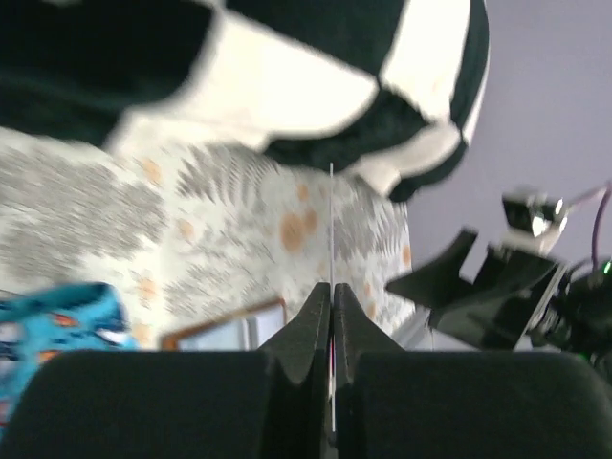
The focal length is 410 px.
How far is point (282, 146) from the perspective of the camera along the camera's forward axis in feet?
1.279

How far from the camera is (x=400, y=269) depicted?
75.9cm

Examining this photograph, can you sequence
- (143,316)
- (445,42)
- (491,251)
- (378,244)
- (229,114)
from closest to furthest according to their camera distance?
(229,114) → (143,316) → (445,42) → (491,251) → (378,244)

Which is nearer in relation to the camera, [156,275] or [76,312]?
[76,312]

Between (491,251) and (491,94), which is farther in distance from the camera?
(491,94)

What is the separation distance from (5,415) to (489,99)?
2.555 ft

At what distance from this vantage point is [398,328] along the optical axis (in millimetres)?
752

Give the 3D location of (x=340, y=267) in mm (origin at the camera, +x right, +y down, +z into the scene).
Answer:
(51, 54, 587)

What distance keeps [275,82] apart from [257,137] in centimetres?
11.5

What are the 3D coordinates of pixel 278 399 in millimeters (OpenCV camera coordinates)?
(-3, 16, 40)

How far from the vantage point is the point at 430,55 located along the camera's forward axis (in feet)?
1.169

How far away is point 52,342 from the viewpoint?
258 mm

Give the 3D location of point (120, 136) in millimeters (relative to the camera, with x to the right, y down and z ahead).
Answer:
(-117, -59, 270)

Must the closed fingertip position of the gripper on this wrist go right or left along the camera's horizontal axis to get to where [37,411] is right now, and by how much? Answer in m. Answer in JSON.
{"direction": "left", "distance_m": 0.031}

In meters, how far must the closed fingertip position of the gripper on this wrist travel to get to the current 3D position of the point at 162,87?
0.147

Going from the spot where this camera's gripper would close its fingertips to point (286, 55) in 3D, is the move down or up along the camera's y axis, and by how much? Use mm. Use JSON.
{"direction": "up", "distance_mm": 121}

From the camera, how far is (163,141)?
0.967ft

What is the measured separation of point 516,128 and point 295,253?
0.492 metres

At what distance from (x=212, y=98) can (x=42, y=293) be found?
0.169 meters

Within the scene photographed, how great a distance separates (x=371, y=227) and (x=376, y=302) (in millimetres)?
127

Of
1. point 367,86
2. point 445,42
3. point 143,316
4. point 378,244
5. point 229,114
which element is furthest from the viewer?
point 378,244

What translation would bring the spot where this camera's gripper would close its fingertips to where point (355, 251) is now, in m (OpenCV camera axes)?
(0.065, 0.014, 0.469)

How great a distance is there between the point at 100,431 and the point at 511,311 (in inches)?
15.09

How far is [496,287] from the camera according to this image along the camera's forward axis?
361 mm

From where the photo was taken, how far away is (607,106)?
0.629 metres

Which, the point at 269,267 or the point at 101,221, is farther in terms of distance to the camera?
the point at 269,267

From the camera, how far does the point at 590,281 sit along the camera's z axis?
0.375m
